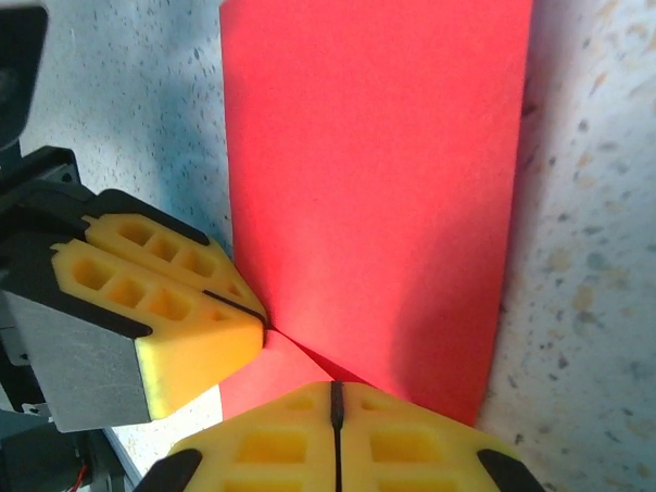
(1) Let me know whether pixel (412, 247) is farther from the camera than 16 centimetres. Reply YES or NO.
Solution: NO.
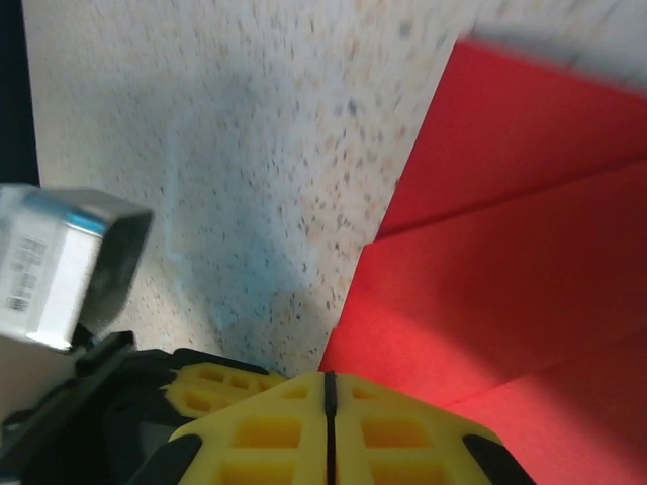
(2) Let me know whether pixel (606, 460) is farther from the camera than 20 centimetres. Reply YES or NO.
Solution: NO.
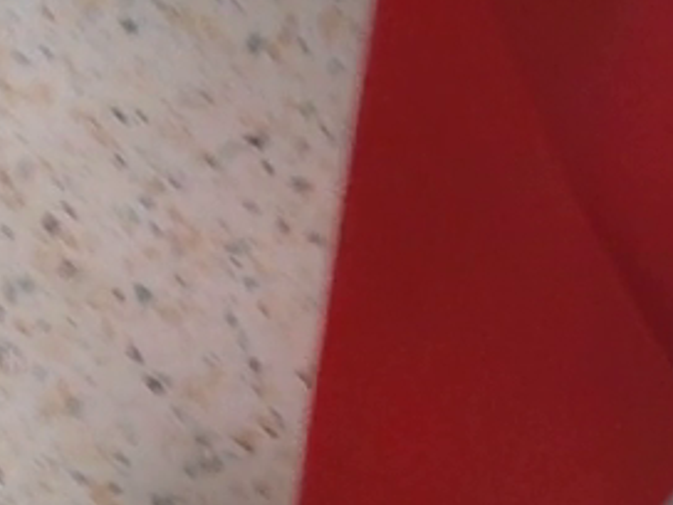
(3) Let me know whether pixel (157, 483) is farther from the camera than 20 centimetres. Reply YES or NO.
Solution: NO.
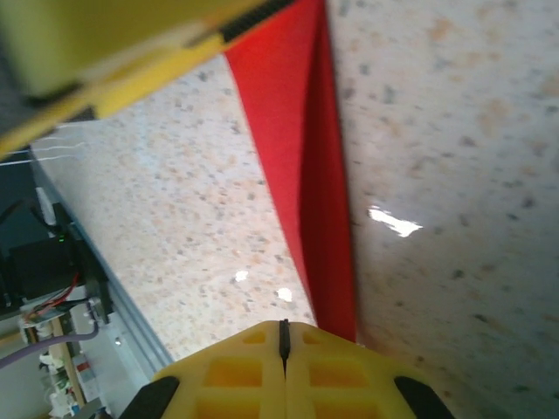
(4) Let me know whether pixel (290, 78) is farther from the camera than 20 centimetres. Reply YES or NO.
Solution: NO.
